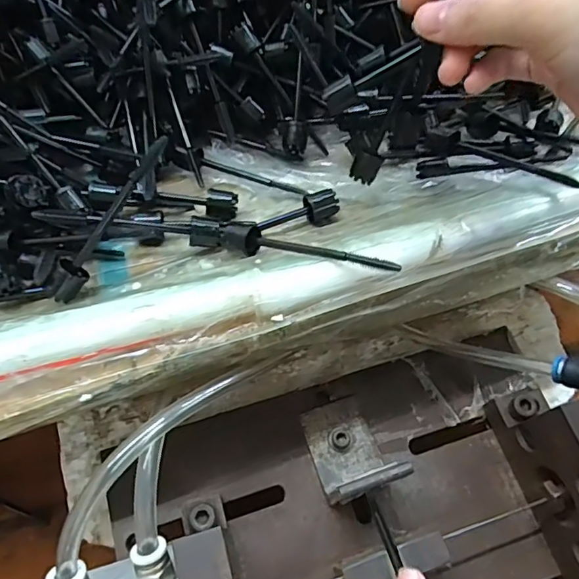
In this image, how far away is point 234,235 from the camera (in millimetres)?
251

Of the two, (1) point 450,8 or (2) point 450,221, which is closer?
(1) point 450,8

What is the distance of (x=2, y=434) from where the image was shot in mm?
207

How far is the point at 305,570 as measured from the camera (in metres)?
0.261

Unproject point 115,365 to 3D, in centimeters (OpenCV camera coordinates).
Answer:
(-7.2, 3.2, 21.8)

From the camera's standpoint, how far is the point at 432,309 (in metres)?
0.251

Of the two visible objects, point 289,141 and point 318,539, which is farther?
point 289,141

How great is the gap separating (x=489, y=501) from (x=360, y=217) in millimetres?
167

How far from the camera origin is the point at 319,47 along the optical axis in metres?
0.314

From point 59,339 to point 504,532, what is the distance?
240 mm

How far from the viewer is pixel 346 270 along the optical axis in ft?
0.772

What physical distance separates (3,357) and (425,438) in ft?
0.703

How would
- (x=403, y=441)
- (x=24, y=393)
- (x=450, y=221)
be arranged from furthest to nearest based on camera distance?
(x=403, y=441) > (x=450, y=221) > (x=24, y=393)

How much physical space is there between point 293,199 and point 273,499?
16.2 centimetres

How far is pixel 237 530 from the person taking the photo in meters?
0.266

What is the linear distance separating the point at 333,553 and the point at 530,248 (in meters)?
0.181

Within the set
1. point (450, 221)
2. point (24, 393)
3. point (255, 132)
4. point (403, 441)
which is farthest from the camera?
point (255, 132)

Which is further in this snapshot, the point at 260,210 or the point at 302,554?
the point at 260,210

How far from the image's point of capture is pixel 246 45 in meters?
0.299

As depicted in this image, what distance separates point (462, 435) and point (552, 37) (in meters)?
0.202

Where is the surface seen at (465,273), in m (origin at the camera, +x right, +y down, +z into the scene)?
(0.084, -0.008, 0.250)

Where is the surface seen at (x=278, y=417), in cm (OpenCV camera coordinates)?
(-0.6, 7.3, 29.7)

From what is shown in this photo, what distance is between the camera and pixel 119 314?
0.714 feet
